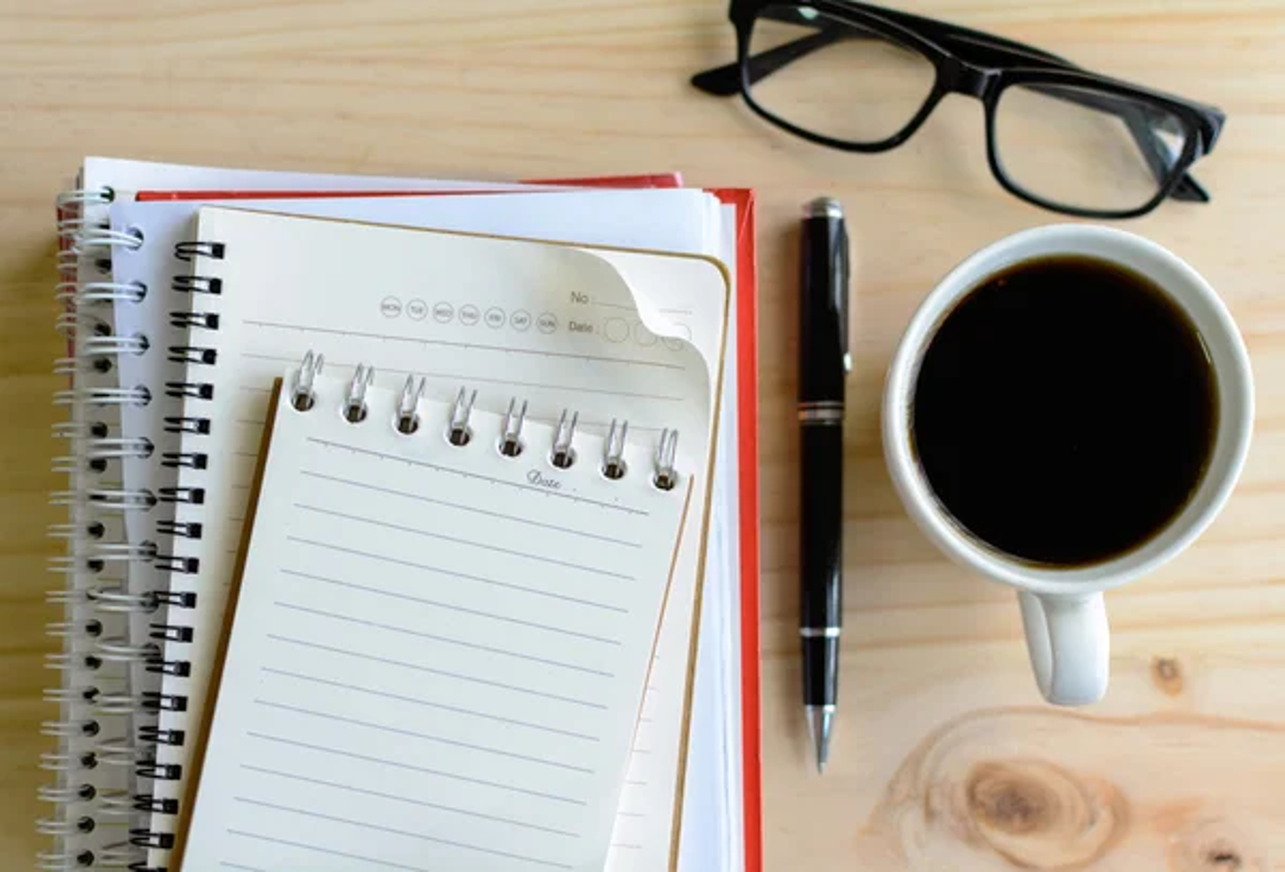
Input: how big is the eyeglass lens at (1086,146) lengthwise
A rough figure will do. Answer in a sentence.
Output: The maximum extent of the eyeglass lens at (1086,146) is roughly 2 inches.
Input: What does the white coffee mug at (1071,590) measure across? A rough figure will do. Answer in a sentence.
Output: The breadth of the white coffee mug at (1071,590) is about 3 inches.
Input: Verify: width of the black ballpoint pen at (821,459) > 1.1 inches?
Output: No
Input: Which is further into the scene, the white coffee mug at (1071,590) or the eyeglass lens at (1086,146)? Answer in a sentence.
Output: Of the white coffee mug at (1071,590) and the eyeglass lens at (1086,146), the more distant from the viewpoint is the eyeglass lens.
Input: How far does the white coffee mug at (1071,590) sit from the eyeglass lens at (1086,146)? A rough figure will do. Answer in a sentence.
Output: As the crow flies, the eyeglass lens at (1086,146) to the white coffee mug at (1071,590) is 5 inches.
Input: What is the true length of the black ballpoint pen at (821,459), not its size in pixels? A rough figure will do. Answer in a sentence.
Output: The estimate for the length of the black ballpoint pen at (821,459) is 6 inches.
